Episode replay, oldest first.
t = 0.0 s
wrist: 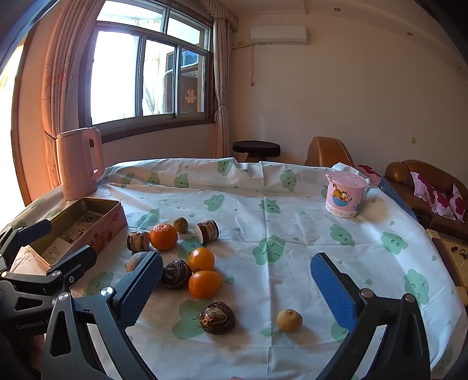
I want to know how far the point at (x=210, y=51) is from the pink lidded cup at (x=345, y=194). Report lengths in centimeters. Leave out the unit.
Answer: 257.6
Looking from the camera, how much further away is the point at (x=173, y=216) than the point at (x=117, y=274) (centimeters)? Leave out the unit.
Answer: 14.7
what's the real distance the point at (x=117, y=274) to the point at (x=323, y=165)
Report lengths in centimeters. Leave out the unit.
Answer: 129.4
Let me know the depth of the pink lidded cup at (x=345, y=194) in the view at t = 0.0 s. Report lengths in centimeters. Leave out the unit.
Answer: 33.4
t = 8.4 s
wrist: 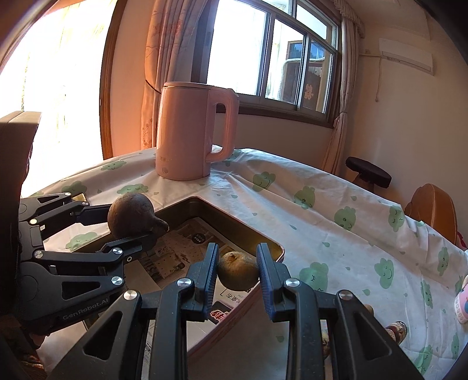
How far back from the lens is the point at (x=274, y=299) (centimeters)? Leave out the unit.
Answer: 6.9
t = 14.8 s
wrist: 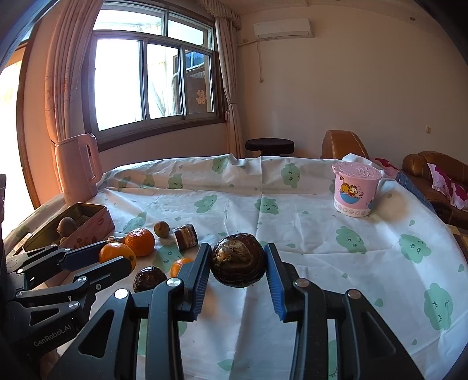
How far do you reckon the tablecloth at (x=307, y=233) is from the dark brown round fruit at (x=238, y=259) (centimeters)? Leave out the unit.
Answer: 19.3
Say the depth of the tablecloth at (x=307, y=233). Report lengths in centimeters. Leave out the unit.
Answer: 26.0
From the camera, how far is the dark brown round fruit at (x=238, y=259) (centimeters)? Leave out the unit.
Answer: 10.1
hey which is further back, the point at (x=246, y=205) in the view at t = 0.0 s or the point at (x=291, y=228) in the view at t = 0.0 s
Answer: point at (x=246, y=205) in the view at t = 0.0 s
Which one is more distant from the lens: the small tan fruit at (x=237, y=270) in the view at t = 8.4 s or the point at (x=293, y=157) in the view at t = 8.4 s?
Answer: point at (x=293, y=157) in the view at t = 8.4 s
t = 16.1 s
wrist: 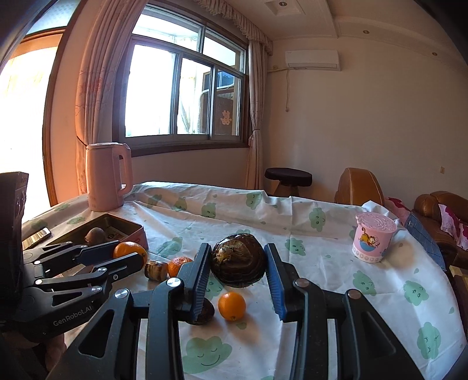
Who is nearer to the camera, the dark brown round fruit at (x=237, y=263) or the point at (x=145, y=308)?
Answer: point at (x=145, y=308)
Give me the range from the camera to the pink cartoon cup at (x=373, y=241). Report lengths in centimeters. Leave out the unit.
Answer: 27.8
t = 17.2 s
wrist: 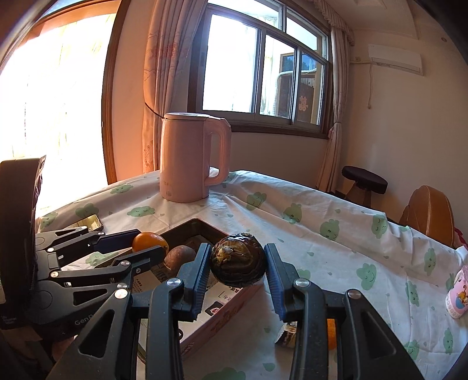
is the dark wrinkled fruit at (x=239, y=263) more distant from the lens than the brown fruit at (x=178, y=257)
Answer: No
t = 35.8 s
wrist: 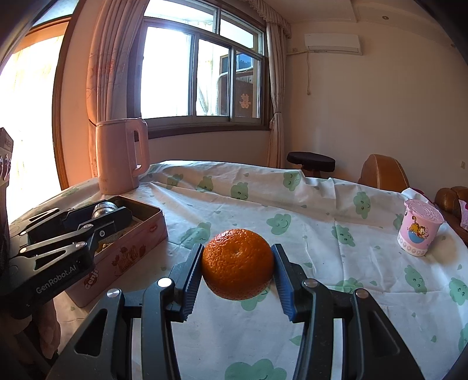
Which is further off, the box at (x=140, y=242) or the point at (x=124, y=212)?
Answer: box at (x=140, y=242)
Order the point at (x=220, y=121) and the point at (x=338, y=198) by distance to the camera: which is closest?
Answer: point at (x=338, y=198)
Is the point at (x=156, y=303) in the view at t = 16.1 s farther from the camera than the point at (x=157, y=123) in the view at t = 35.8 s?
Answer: No
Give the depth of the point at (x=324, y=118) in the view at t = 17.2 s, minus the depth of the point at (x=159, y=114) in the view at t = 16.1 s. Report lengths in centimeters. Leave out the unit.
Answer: 52.8
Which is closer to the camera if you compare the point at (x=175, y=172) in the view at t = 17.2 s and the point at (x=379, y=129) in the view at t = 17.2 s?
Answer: point at (x=175, y=172) in the view at t = 17.2 s
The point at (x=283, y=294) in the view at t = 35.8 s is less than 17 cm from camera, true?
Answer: Yes
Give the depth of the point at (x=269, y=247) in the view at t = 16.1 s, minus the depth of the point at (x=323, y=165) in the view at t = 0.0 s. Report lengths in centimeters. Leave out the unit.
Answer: -104.8
